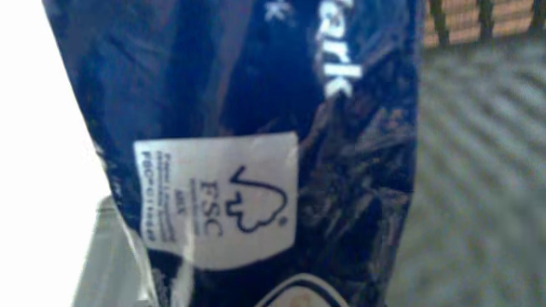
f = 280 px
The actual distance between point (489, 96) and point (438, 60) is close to 6.7 cm.
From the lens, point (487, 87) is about 27.5 cm away.
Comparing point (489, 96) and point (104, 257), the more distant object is point (489, 96).
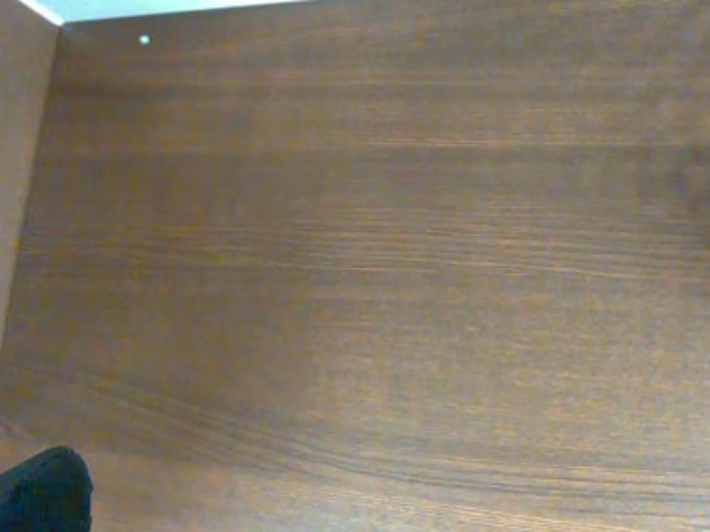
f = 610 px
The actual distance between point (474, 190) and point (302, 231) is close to 15.3 cm.
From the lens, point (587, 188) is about 45.6 cm away.
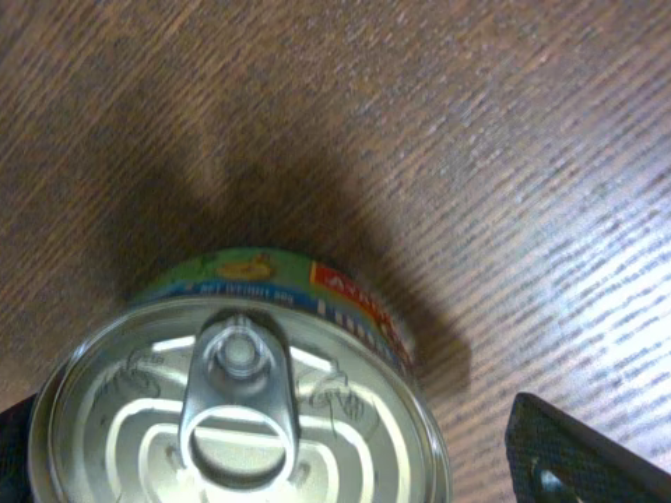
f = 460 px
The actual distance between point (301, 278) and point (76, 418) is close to 4.7 cm.
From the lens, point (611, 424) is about 11.4 cm away.
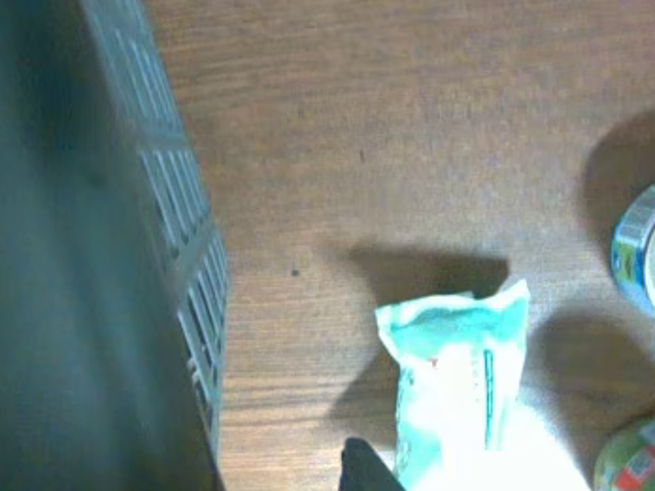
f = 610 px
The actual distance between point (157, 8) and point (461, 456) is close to 25.5 cm.
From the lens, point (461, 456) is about 28.8 cm away.
